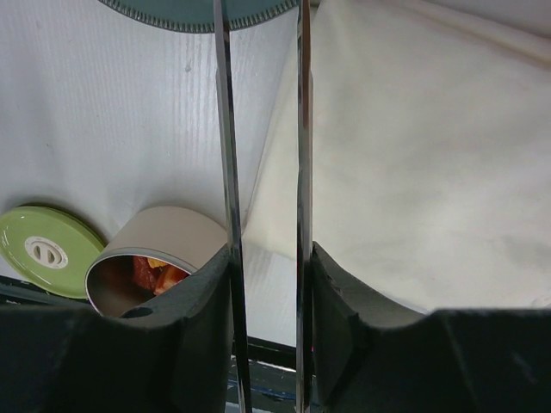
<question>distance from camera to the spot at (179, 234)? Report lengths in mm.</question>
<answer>250 mm</answer>
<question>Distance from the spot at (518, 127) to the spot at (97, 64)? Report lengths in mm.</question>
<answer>263 mm</answer>
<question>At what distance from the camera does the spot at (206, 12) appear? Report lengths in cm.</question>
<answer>17.9 cm</answer>
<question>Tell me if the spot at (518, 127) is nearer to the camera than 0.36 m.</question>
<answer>yes</answer>
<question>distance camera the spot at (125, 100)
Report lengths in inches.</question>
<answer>9.3 in</answer>
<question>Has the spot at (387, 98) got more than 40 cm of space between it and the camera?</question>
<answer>no</answer>
